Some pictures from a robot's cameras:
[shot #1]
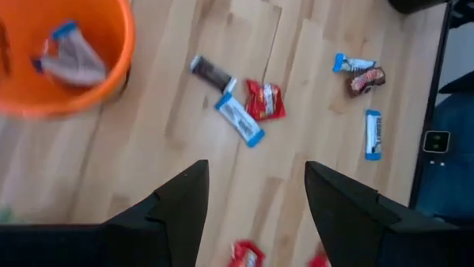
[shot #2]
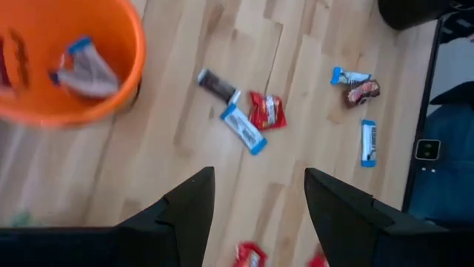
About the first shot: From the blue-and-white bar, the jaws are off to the right as seen in the photo.
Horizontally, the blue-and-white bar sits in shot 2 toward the left.
